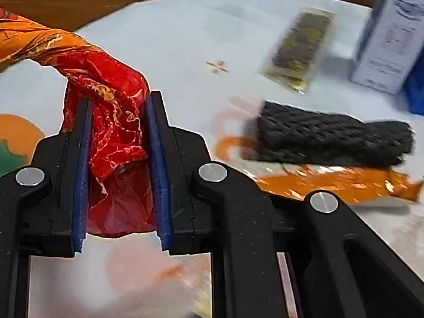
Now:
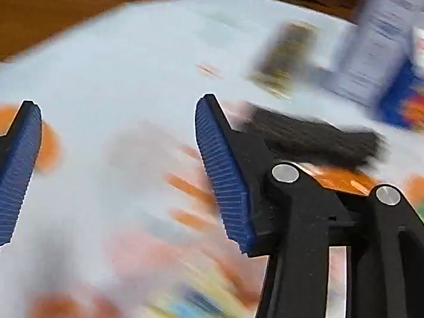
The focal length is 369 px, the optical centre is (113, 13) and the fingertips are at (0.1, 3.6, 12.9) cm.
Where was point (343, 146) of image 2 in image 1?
[363, 139]
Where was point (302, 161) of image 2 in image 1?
[321, 159]
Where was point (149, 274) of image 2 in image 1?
[152, 296]
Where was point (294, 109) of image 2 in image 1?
[311, 103]
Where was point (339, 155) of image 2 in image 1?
[360, 149]
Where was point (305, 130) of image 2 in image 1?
[320, 124]
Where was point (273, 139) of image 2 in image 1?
[284, 135]
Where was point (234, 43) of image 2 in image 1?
[244, 36]
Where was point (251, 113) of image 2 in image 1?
[260, 108]
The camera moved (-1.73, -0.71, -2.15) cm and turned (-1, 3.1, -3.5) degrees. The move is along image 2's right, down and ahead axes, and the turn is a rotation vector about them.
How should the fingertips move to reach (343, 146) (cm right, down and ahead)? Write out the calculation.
In image 1: (363, 139)
Lens distortion: too large to triangulate
Depth by eye: about 22.8 cm
Right of the camera: about 17.5 cm
Down from the camera: about 10.1 cm
Offset = (right, down, depth) - fingertips = (17.5, 10.1, 22.8) - (0.1, 3.6, 12.9) = (17.4, 6.5, 9.9) cm
If I closed now, would that point be between the fingertips? no
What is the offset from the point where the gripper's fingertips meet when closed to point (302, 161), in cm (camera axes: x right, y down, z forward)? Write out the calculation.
In image 1: (321, 159)
Lens distortion: too large to triangulate
Depth by eye: about 23.5 cm
Right of the camera: about 14.2 cm
Down from the camera: about 11.2 cm
Offset = (right, down, depth) - fingertips = (14.2, 11.2, 23.5) - (0.1, 3.6, 12.9) = (14.1, 7.6, 10.6) cm
If I closed now, would that point be between the fingertips? no
